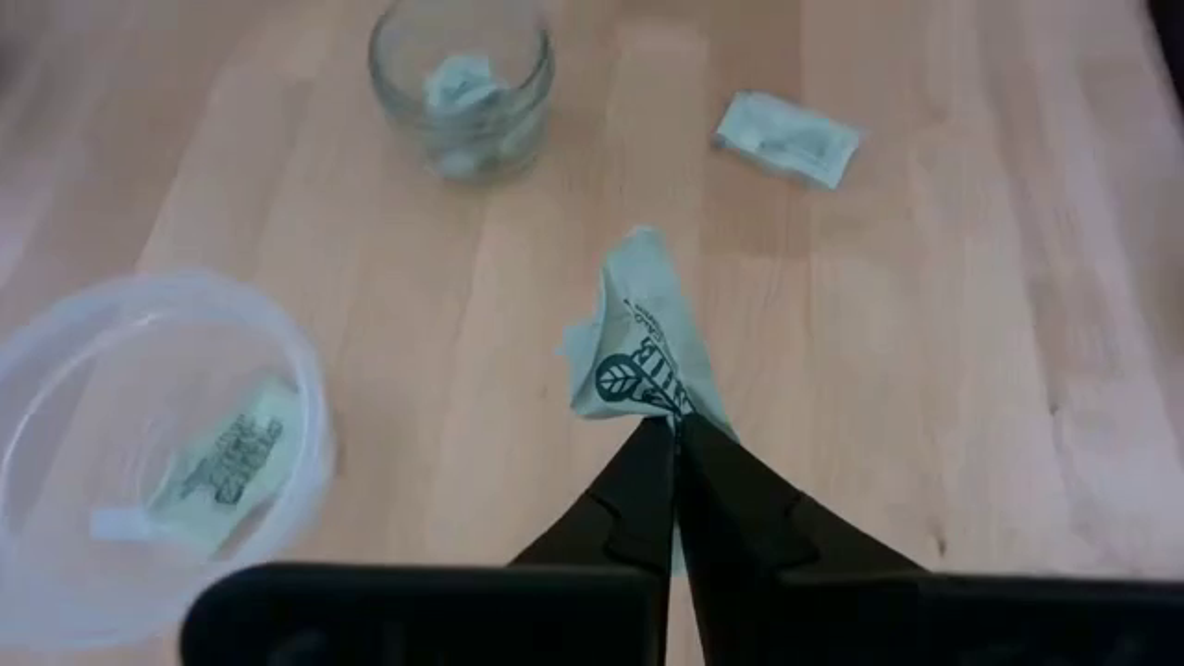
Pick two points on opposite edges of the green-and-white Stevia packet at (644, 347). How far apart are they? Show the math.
Physical size ≈ 2.5 cm
Edge pixels: (571, 373), (697, 330)
Size in the image = √((697 − 571)² + (373 − 330)²) = 133 px
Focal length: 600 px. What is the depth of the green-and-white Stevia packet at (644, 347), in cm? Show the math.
Depth = focal length × physical size ÷ size in the image = 600 × 2.5 ÷ 133 = 11.3 cm
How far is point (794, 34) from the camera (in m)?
0.307
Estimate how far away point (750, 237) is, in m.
0.261
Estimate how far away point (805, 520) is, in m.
0.067
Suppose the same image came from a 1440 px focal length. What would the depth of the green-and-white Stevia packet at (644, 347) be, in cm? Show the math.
Depth = focal length × physical size ÷ size in the image = 1440 × 2.5 ÷ 133 = 27.1 cm
